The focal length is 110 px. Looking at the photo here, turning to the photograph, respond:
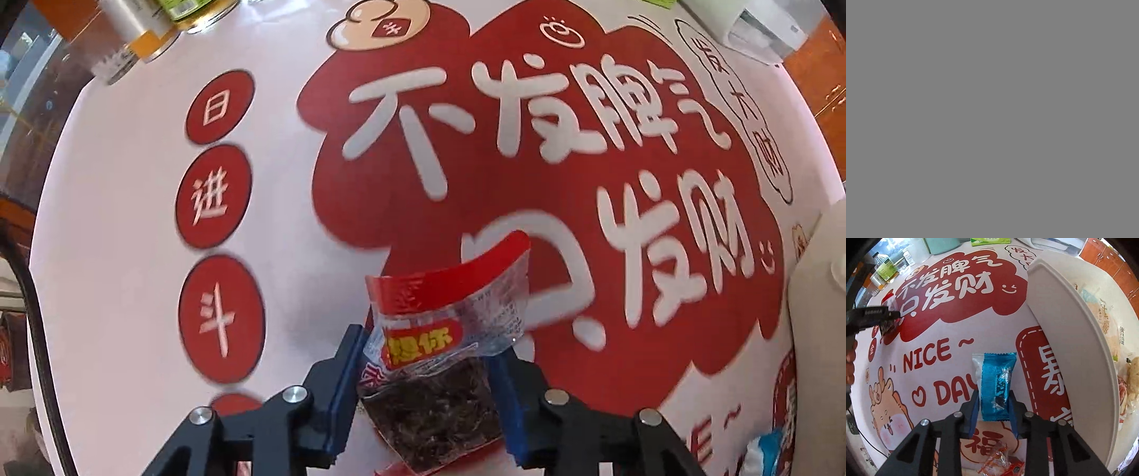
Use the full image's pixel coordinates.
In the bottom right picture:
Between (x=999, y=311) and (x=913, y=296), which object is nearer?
(x=999, y=311)

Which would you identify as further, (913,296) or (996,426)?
(913,296)

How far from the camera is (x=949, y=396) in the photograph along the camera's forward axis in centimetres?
12.6

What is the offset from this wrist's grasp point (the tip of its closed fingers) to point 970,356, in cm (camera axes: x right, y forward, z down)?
(-2.8, 0.5, -4.5)

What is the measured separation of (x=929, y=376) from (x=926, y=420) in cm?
7.9

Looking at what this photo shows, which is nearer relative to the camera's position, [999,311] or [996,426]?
[996,426]

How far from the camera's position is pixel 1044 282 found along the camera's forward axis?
3.08 inches

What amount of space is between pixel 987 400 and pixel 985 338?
2.98 inches

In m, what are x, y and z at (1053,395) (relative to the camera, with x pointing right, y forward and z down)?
(0.076, 0.121, 0.039)

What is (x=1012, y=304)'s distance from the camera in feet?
0.478

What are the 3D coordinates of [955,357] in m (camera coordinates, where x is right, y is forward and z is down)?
(-0.047, 0.135, -0.009)

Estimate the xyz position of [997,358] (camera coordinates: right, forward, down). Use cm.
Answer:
(0.5, 11.5, -0.6)

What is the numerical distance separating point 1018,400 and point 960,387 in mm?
71

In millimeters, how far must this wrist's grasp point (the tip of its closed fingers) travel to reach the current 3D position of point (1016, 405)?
42

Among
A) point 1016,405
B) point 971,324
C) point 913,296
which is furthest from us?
point 913,296

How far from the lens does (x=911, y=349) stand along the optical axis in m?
0.140

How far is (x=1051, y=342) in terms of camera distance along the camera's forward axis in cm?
12.3

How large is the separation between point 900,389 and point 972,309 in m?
0.169

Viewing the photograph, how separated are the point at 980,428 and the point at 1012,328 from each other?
130 millimetres

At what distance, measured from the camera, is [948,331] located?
14.2 cm

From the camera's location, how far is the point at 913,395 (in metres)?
0.127

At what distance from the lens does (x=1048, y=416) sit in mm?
117

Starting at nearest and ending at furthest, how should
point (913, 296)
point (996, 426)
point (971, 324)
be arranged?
point (996, 426) → point (971, 324) → point (913, 296)

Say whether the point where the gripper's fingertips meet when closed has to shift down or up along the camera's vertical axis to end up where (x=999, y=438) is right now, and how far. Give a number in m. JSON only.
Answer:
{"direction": "down", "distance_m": 0.055}

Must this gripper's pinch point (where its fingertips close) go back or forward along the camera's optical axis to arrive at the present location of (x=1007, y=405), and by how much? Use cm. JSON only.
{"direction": "back", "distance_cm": 2.4}

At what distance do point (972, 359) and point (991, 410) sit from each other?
0.059 meters

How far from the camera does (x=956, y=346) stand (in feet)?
0.450
